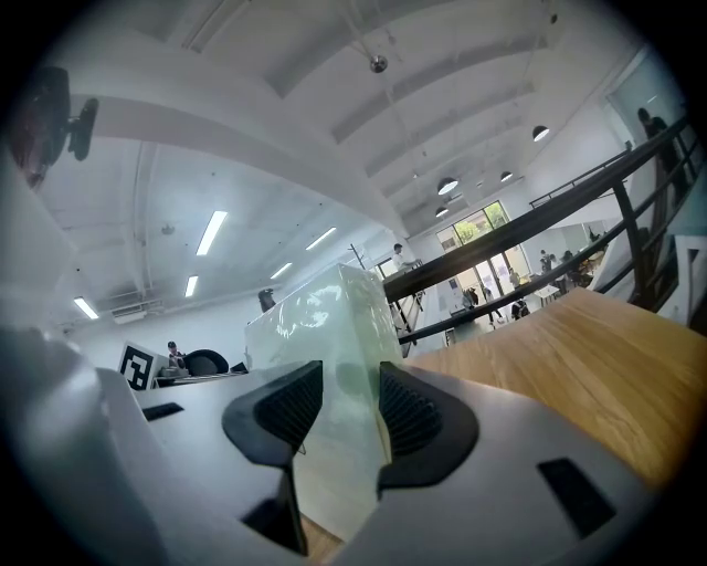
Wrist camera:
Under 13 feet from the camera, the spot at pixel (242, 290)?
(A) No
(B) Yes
A

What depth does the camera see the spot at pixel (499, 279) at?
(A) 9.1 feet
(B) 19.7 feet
B

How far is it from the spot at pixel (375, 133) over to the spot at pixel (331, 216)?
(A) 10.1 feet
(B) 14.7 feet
A

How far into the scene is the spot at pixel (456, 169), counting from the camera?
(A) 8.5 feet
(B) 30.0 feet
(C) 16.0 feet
C

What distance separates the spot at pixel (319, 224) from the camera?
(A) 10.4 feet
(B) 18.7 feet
B

